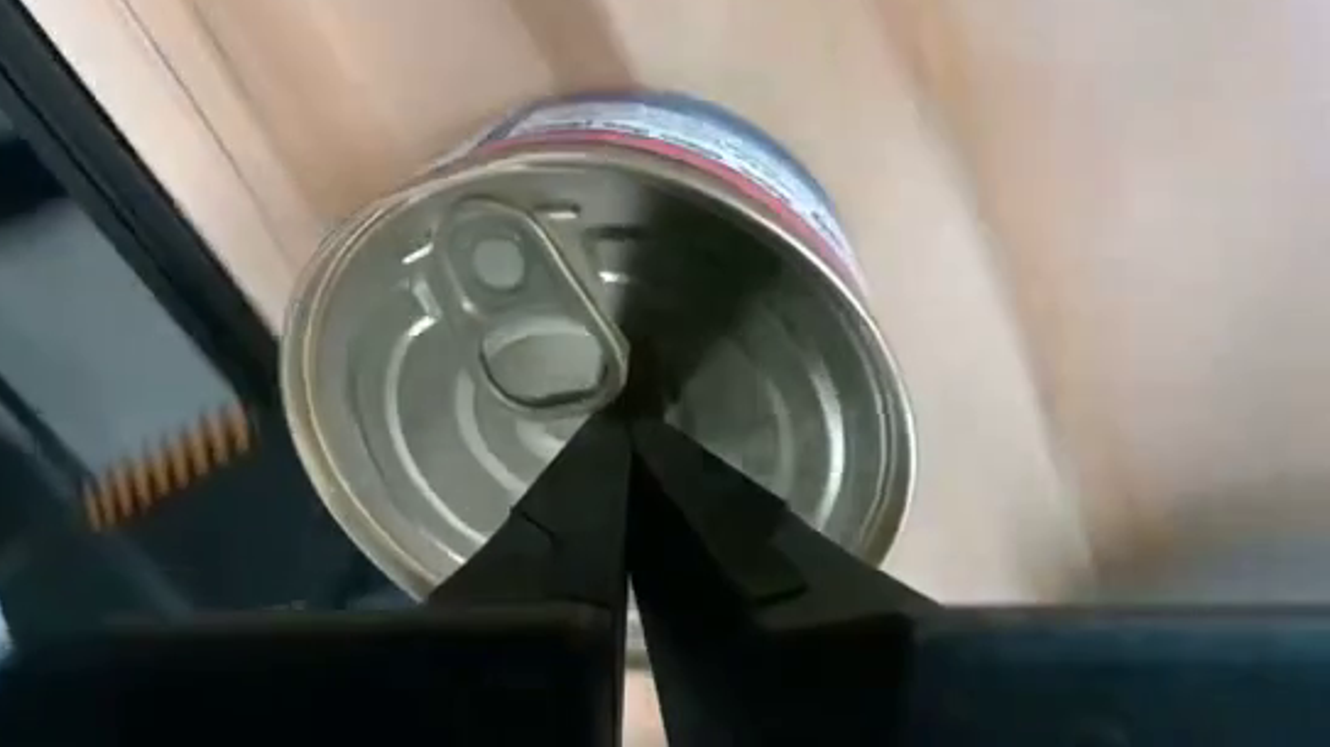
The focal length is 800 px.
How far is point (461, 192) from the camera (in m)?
0.097
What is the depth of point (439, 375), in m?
0.110
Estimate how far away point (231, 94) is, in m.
0.124
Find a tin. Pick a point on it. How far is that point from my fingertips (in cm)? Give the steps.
Where the fingertips would meet: at (638, 441), depth ≈ 10.9 cm
Tin: at (620, 224), depth ≈ 9.8 cm
Ahead = object depth - fingertip depth = 9.8 - 10.9 = -1.1 cm
Right of the fingertips ≈ -0.3 cm
Down from the fingertips ≈ -2.9 cm
Total distance = sqrt(ahead^2 + right^2 + down^2) = sqrt((-1.1)^2 + (-0.3)^2 + (-2.9)^2) = 3.1 cm
